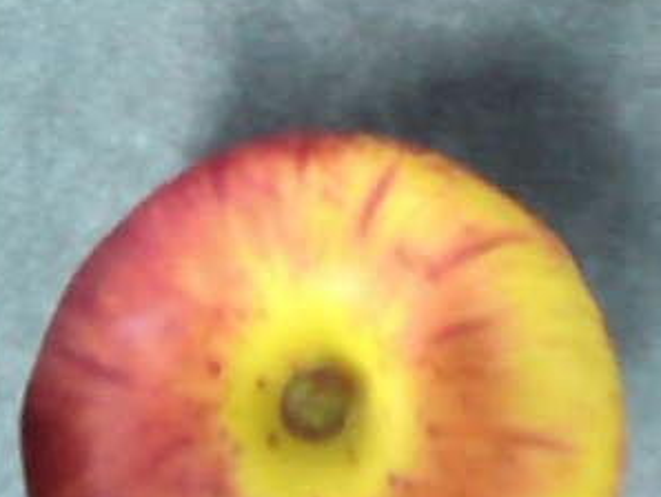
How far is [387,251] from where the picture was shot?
104 mm

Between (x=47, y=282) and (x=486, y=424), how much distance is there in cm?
9.8

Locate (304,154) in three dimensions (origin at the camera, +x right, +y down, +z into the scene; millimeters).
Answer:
(-3, -10, 110)

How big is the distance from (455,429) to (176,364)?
30 millimetres

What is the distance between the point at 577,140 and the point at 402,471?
80 millimetres

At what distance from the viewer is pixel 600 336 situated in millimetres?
110

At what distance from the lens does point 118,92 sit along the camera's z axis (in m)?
0.172

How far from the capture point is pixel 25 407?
11.4 centimetres

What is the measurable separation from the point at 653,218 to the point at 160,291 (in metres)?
0.090

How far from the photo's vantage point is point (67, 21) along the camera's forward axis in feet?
0.569

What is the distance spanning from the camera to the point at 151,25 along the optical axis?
0.563ft

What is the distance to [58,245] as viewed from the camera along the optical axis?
6.84 inches

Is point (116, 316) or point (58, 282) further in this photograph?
point (58, 282)

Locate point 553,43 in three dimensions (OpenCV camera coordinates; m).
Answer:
(0.037, -0.034, 0.163)

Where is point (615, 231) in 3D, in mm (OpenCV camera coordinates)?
(46, -3, 163)

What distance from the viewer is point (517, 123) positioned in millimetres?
164

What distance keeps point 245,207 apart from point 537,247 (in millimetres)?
32

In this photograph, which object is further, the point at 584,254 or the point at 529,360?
the point at 584,254

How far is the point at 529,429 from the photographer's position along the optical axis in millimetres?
100
